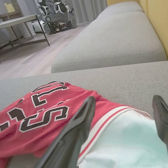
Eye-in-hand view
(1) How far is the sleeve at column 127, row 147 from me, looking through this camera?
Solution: 18.1cm.
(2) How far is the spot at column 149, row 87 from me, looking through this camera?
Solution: 28.9cm.
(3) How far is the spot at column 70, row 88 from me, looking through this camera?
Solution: 27.7cm.
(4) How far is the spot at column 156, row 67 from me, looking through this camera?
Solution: 36.2cm.
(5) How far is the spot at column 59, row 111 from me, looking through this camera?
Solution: 23.2cm.
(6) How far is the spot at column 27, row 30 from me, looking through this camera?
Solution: 330.7cm.
